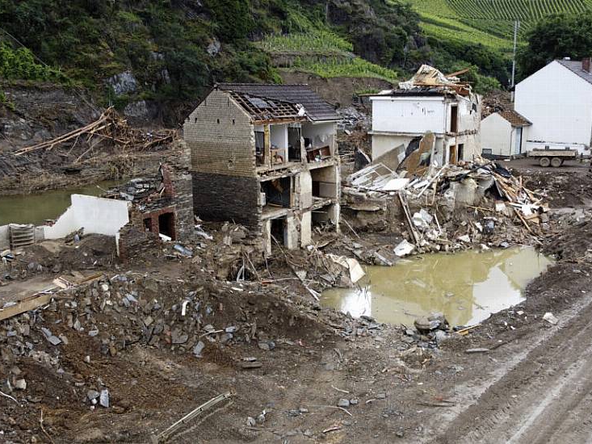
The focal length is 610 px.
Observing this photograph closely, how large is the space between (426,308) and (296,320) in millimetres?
5828

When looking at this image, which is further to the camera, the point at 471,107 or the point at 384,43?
the point at 384,43

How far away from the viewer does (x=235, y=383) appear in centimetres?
1188

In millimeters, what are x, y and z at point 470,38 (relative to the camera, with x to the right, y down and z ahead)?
(21953, -23132, 74976)

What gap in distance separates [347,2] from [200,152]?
55398mm

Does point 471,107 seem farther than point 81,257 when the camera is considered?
Yes

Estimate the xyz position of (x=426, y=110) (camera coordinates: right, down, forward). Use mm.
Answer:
(6399, -5470, 29255)

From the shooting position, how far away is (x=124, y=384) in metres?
11.5

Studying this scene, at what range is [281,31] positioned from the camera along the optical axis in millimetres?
60296

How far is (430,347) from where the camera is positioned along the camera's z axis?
13872 mm

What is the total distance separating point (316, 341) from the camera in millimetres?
13950

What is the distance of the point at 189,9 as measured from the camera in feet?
172

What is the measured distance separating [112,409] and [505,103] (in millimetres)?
44013

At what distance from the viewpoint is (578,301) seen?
16.1m

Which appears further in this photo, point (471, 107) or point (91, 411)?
point (471, 107)

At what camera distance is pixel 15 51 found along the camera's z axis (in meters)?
40.5

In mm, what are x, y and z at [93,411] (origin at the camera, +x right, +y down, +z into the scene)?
(-3522, 3301, 10785)

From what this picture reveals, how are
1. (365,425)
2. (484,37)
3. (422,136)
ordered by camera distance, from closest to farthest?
(365,425), (422,136), (484,37)

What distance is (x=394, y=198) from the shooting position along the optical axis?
2517 centimetres

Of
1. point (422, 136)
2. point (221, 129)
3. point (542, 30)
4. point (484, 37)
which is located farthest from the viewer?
point (484, 37)

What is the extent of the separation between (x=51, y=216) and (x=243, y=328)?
55.0 feet

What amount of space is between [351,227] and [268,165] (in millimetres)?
5497

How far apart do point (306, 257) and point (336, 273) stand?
146cm
